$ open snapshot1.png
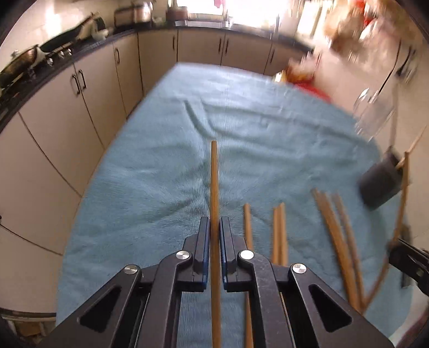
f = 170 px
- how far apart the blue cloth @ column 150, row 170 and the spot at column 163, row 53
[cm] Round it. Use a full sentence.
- Measured point to point, the blue cloth @ column 150, row 170 and the spot at column 163, row 53 are 139 centimetres apart.
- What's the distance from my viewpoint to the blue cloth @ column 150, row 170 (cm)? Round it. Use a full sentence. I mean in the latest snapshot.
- The z-distance from the camera to the blue cloth @ column 150, row 170 is 20 centimetres.
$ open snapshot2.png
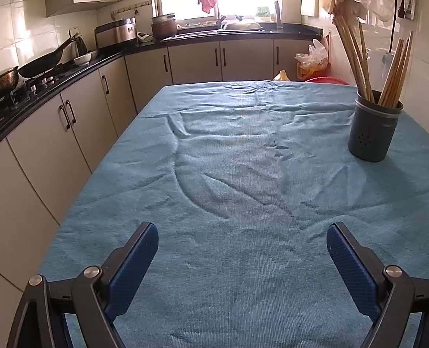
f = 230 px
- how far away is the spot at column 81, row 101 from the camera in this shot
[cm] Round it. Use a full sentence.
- From where the picture was taken, the spot at column 81, row 101 is about 103 centimetres away.
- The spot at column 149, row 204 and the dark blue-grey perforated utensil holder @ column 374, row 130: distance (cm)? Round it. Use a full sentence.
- The Euclidean distance from the spot at column 149, row 204 to the dark blue-grey perforated utensil holder @ column 374, row 130 measures 34 centimetres.
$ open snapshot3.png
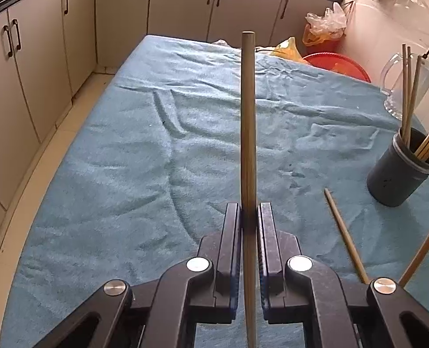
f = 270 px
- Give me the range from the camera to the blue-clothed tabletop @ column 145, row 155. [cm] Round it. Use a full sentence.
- Along the camera's viewing axis, the blue-clothed tabletop @ column 145, row 155 is 34 centimetres out.
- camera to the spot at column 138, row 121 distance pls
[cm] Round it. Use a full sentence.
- From where the picture was taken, the spot at column 138, row 121 is about 38 centimetres away.
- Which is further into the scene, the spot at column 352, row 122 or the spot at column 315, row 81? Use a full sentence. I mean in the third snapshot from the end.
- Ranking the spot at column 352, row 122 and the spot at column 315, row 81 by depth, the farther comes out as the spot at column 315, row 81.
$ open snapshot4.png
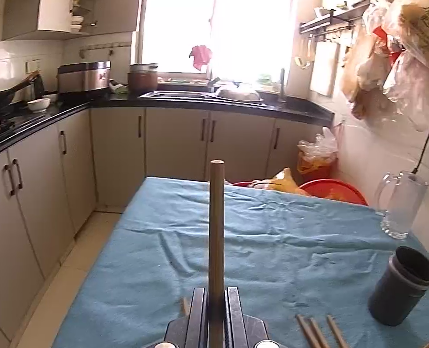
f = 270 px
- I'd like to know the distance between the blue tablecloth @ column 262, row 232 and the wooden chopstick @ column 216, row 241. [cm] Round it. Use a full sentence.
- A straight line from the blue tablecloth @ column 262, row 232 to the wooden chopstick @ column 216, row 241 would be 41 centimetres long.
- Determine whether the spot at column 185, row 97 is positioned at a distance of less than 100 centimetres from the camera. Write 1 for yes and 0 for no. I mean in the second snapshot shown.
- 1
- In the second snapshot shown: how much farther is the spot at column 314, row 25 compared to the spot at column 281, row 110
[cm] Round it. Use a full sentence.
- From the camera, the spot at column 314, row 25 is more distant than the spot at column 281, row 110 by 81 centimetres.
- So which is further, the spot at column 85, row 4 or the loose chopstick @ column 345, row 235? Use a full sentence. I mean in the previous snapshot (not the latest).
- In terms of distance to the camera, between the spot at column 85, row 4 and the loose chopstick @ column 345, row 235 the larger belongs to the spot at column 85, row 4.
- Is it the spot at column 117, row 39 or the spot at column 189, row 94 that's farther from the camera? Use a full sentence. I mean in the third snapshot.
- In terms of distance to the camera, between the spot at column 117, row 39 and the spot at column 189, row 94 the larger belongs to the spot at column 117, row 39.
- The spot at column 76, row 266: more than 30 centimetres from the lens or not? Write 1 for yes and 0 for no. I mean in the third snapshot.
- 0
